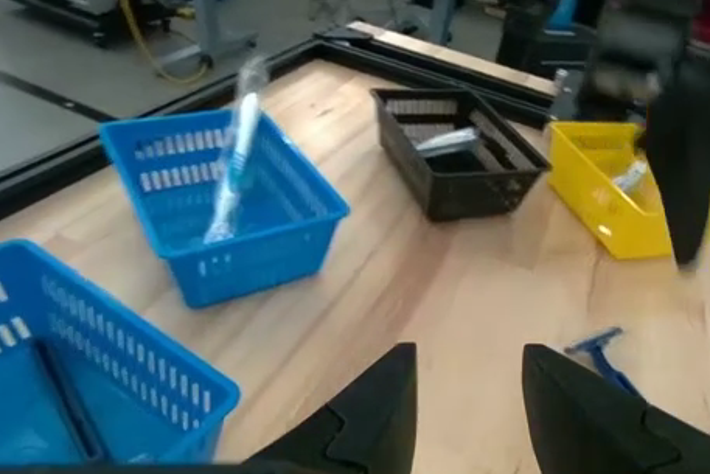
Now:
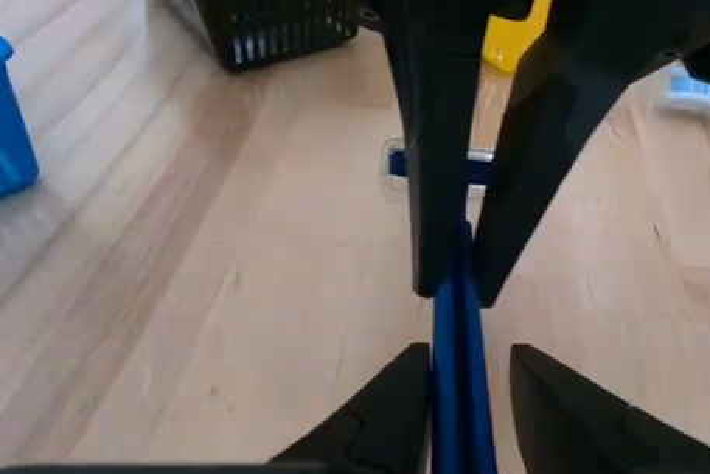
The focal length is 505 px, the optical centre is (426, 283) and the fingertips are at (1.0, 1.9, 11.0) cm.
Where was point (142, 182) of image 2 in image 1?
[373, 289]
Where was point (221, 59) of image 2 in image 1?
[428, 212]
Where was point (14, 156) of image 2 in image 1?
[315, 260]
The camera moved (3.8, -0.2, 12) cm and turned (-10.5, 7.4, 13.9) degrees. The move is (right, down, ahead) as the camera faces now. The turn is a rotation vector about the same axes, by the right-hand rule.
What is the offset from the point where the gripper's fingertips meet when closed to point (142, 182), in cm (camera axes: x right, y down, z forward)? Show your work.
Match in image 1: (373, 289)
Lens distortion: small
Without the rotation = (373, 289) rotated by (10.5, -7.4, -13.9) degrees = (297, 217)
Parallax in x = 297 - 142 = 155 px
Pixels from centre = 297 - 426 = -129 px
Depth = (focal length * move right - pixels from centre * move ahead) / parallax = (505 * 3.8 - (-129) * 12) / 155 = (1919 - (-1548)) / 155 = 3467 / 155 = 22.4 cm
Right of the camera = (x - centre x) * depth / focal length = (142 - 426) * 22.4 / 505 = -12.6 cm
Down from the camera = (y - centre y) * depth / focal length = (182 - 283) * 22.4 / 505 = -4.5 cm
From the fingertips = (right, down, depth) - fingertips = (-12.6, -4.5, 22.4) - (1.0, 1.9, 11.0) = (-13.6, -6.4, 11.4) cm
Between the fingers? no
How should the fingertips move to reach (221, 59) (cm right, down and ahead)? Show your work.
Match in image 1: (428, 212)
Lens distortion: small
Without the rotation = (428, 212) rotated by (10.5, -7.4, -13.9) degrees = (332, 123)
Parallax in x = 332 - 221 = 111 px
Pixels from centre = 332 - 426 = -94 px
Depth = (focal length * move right - pixels from centre * move ahead) / parallax = (505 * 3.8 - (-94) * 12) / 111 = (1919 - (-1128)) / 111 = 3047 / 111 = 27.5 cm
Right of the camera ~ -11.3 cm
Down from the camera ~ -12.3 cm
From the fingertips = (right, down, depth) - fingertips = (-11.3, -12.3, 27.5) - (1.0, 1.9, 11.0) = (-12.3, -14.2, 16.5) cm
Between the fingers? no
